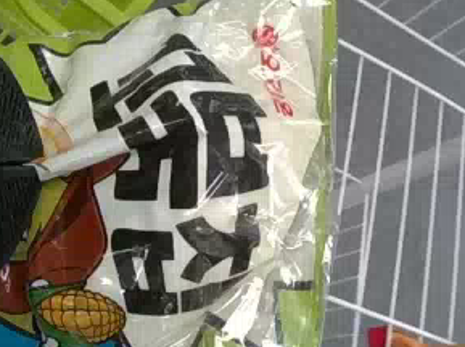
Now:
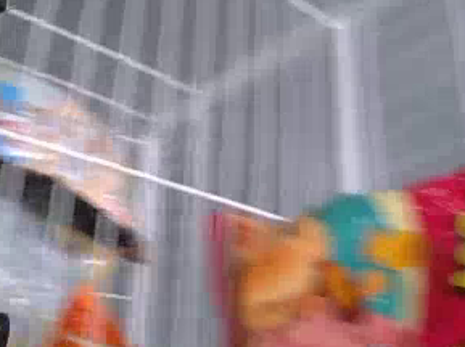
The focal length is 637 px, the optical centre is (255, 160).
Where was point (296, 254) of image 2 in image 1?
out of view
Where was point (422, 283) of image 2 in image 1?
out of view
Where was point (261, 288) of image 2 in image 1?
out of view
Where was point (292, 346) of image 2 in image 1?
out of view
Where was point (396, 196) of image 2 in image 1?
out of view
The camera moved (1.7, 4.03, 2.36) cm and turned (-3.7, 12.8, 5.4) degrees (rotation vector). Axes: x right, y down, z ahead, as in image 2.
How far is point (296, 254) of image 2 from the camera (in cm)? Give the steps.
Same point in image 1: out of view, so can't triangulate
Depth ≈ 30.4 cm
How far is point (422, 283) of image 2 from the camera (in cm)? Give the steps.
Same point in image 1: out of view, so can't triangulate
Depth ≈ 27.8 cm
